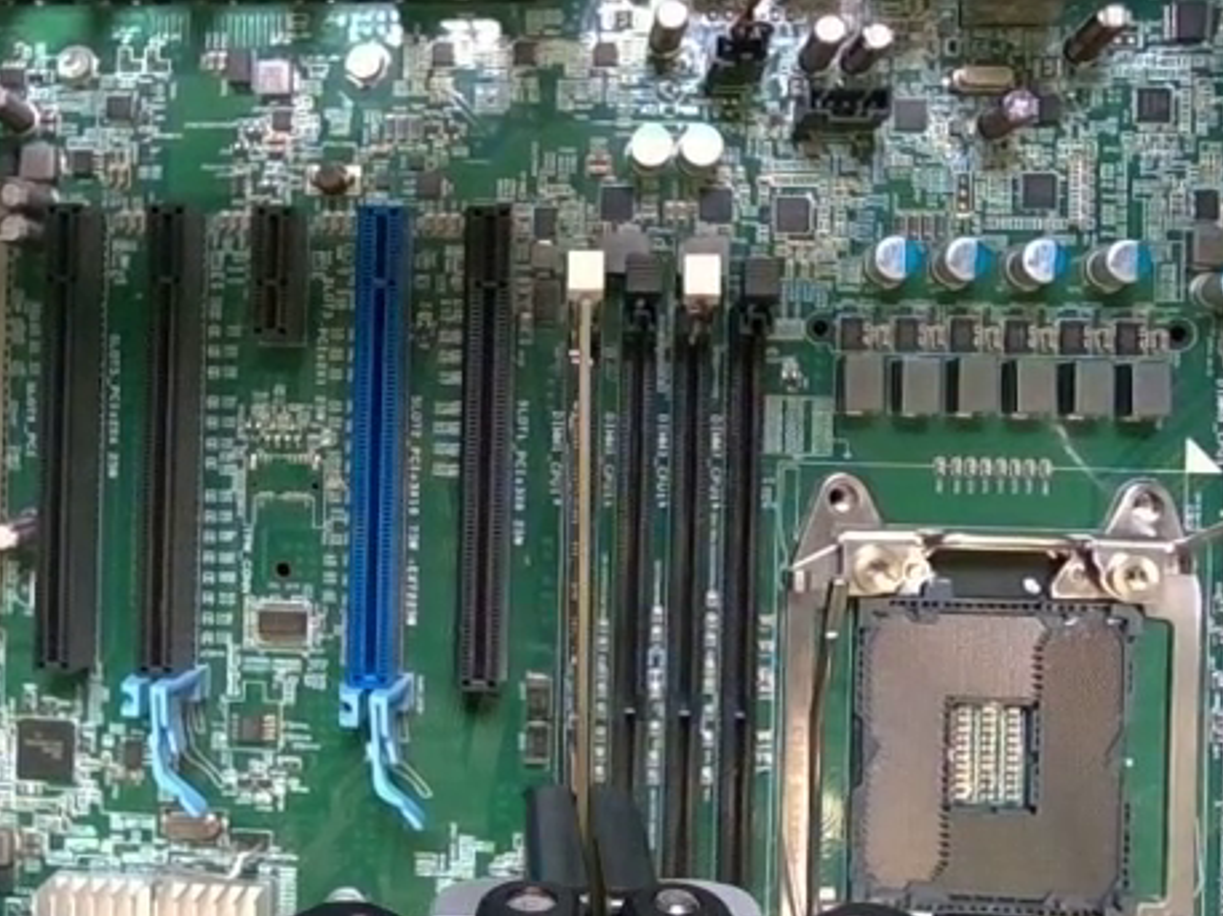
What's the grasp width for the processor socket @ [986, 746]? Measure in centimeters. 4.9 cm.
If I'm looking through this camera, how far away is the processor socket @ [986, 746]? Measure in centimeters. 19.6 cm.
